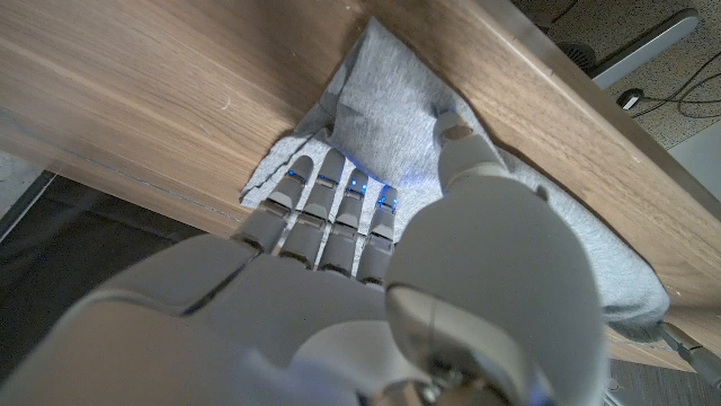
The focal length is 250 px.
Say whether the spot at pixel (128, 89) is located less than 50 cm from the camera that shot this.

Yes.

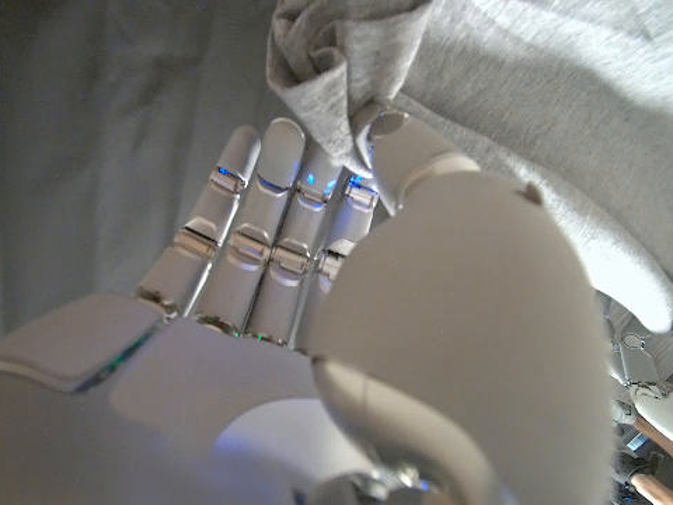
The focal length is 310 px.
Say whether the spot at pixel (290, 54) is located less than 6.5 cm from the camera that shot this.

No.

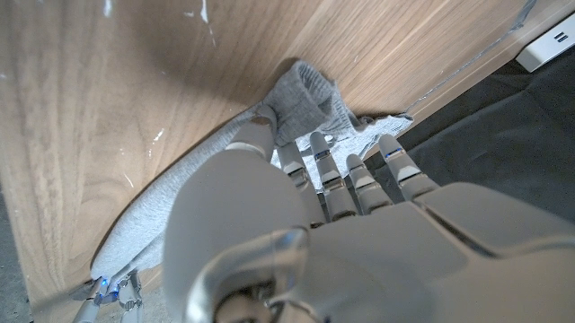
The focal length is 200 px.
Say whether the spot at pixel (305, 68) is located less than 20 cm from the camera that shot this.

Yes.

